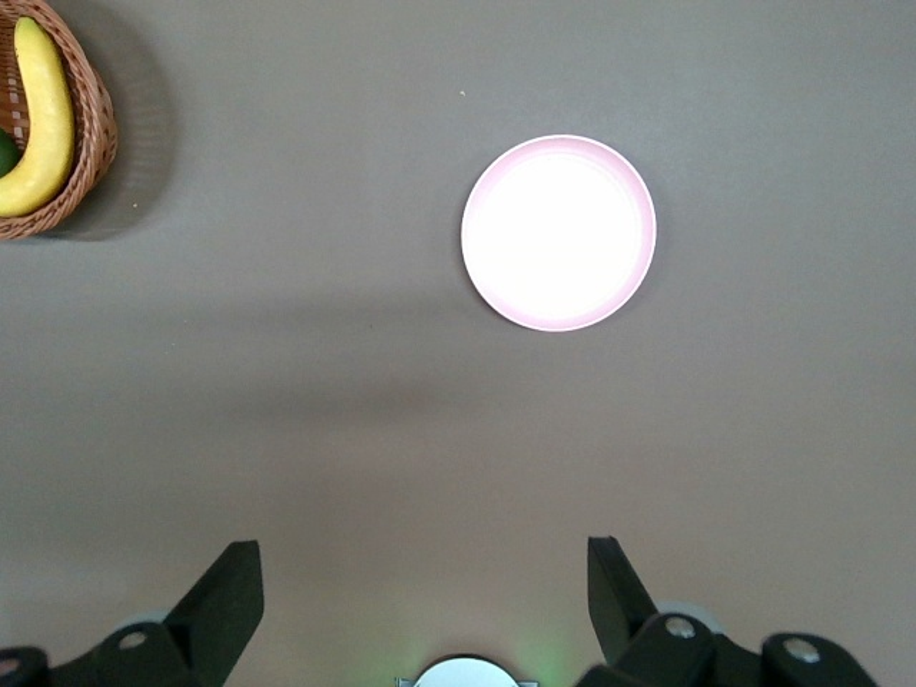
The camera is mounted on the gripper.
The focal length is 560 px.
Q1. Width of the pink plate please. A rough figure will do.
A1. Probably around 20 centimeters.

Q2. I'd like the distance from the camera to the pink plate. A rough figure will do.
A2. The camera is 58 centimeters from the pink plate.

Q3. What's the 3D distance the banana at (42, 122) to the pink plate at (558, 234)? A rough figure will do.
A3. About 52 centimeters apart.

